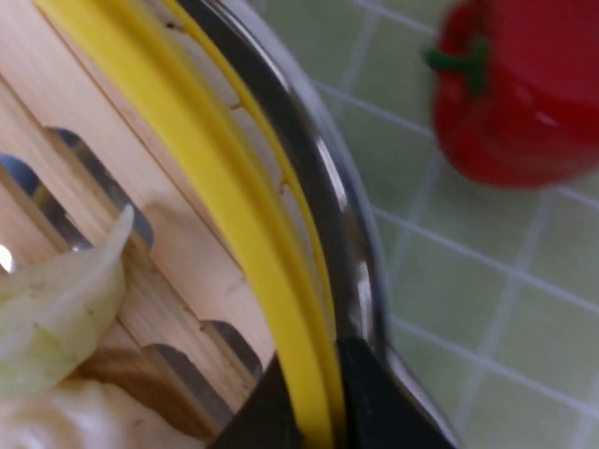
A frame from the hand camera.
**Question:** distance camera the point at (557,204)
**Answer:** 23.6cm.

